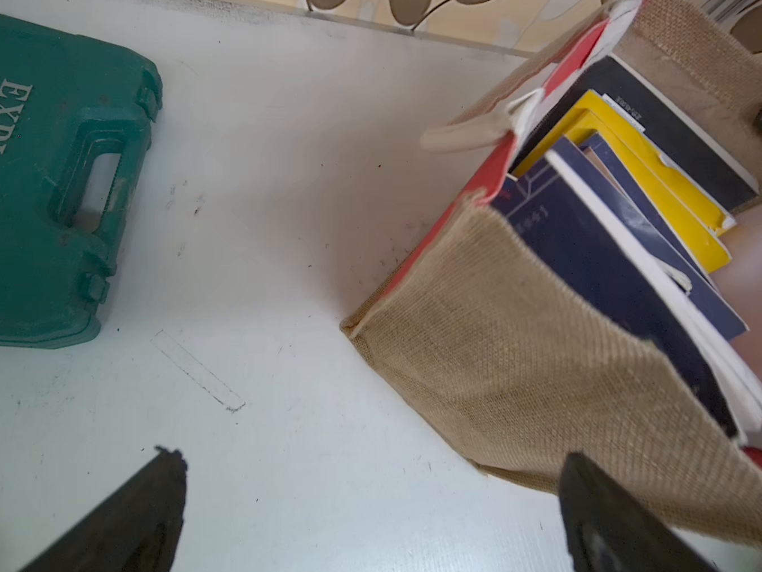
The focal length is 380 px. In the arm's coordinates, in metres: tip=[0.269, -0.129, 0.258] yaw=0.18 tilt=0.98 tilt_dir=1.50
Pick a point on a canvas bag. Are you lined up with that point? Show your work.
Canvas bag: pixel (526, 378)
Spot straight below the gripper: (265, 464)
Offset right in the image ~ 0.093 m
Offset up in the image ~ 0.035 m
Image right, in the arm's axes = (cos(yaw), sin(yaw)) = (cos(0.18), sin(0.18)) = (0.984, 0.179)
Image up, in the arm's axes = (-sin(yaw), cos(yaw)) = (-0.179, 0.984)
Move = offset right * image right + offset up * image up = 0.093 * (0.984, 0.179) + 0.035 * (-0.179, 0.984) = (0.085, 0.051) m
Target = tip + move = (0.269, -0.129) + (0.085, 0.051) = (0.354, -0.078) m
Length of the move = sqrt(0.085**2 + 0.051**2) = 0.099 m
Lined up (within 0.02 m)? 0.099 >= 0.02, so no
